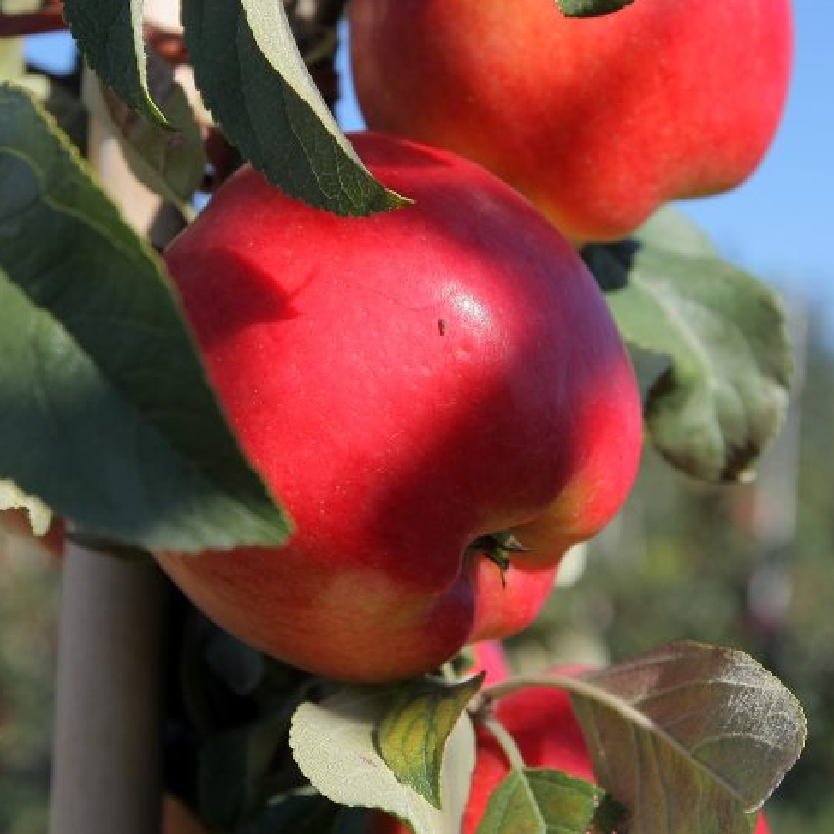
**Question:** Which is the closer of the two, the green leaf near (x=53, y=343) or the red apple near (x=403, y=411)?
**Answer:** the green leaf

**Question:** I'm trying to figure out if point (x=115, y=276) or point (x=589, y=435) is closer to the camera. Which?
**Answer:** point (x=115, y=276)

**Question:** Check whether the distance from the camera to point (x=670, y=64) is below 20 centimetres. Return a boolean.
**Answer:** false

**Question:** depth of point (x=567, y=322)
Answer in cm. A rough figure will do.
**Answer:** 35 centimetres

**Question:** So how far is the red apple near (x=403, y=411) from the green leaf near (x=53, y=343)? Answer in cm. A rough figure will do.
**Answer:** 7 centimetres

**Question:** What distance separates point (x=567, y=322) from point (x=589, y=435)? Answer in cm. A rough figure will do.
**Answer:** 2 centimetres

